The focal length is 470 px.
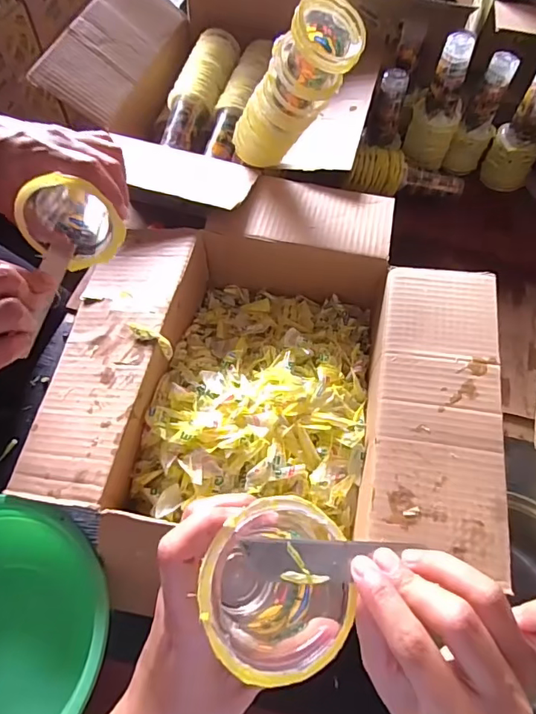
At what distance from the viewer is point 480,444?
17.59 inches

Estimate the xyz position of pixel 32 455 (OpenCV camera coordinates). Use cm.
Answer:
(-23.4, 9.7, 48.9)

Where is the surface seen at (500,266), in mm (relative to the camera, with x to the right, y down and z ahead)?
(375, -147, 746)

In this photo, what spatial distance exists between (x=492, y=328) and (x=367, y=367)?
0.151 metres

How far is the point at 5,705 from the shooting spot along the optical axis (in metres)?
0.447

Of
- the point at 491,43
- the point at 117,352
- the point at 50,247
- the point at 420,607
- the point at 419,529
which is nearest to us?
the point at 420,607

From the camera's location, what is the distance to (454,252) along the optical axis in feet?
2.544

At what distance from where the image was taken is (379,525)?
0.427m

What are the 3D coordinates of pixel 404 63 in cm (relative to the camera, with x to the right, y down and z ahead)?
(22.9, -49.3, 75.0)

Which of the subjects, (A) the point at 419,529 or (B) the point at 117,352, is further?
(B) the point at 117,352

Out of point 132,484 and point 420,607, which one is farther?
point 132,484

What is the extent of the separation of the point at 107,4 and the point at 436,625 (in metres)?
0.893

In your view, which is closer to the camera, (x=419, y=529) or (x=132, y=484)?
(x=419, y=529)

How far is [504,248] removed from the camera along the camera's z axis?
75.4 centimetres

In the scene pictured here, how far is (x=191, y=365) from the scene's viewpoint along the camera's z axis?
0.553 metres

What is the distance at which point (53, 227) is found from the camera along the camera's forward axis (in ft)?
1.216

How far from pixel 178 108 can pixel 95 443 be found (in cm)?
53.8

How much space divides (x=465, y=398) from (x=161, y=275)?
1.174 ft

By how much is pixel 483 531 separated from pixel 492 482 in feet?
0.145

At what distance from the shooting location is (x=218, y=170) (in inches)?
24.71

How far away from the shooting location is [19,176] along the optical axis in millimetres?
331

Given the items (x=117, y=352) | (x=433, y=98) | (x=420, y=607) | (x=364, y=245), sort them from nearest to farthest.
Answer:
(x=420, y=607) → (x=117, y=352) → (x=364, y=245) → (x=433, y=98)

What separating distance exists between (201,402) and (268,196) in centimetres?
28.0
